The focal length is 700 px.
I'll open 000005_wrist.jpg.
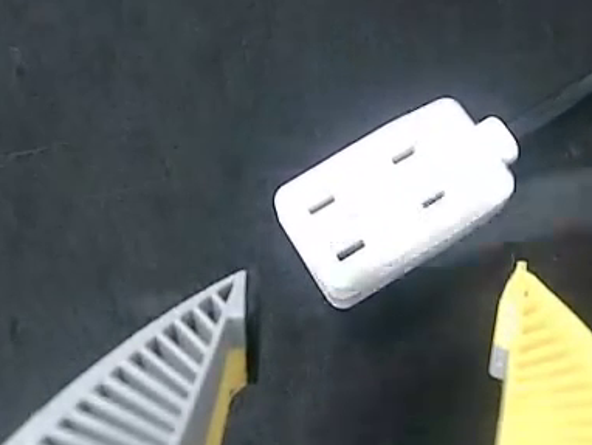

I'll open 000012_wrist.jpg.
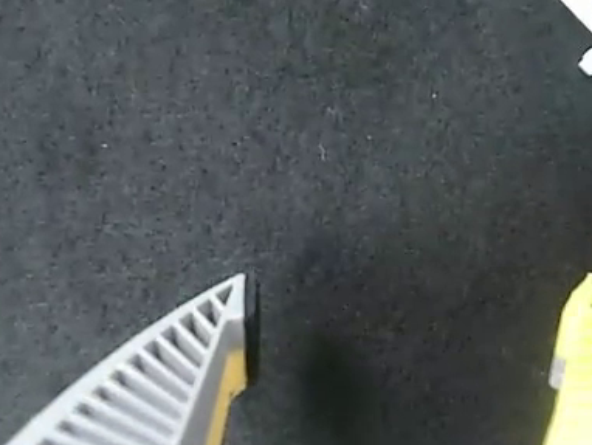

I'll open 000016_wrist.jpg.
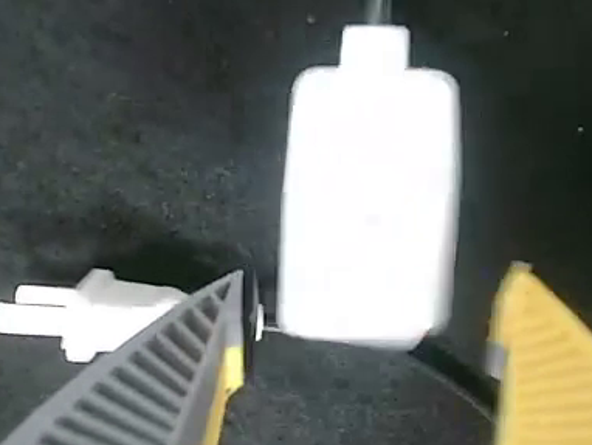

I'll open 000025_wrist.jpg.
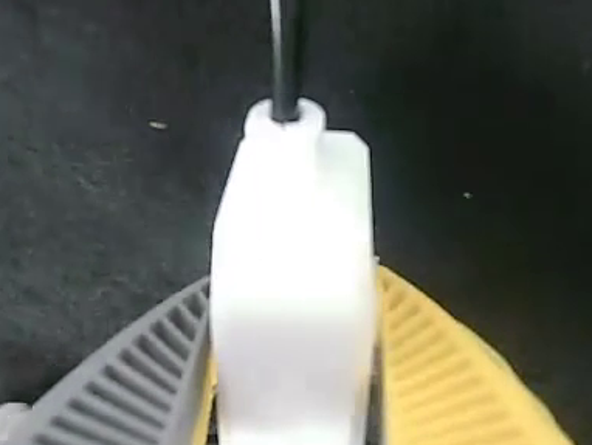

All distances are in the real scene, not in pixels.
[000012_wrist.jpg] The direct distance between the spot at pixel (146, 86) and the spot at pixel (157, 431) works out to 8.1cm.
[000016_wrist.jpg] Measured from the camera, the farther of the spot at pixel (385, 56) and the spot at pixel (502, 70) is the spot at pixel (502, 70).
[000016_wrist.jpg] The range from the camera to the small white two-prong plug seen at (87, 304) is 13.8cm.
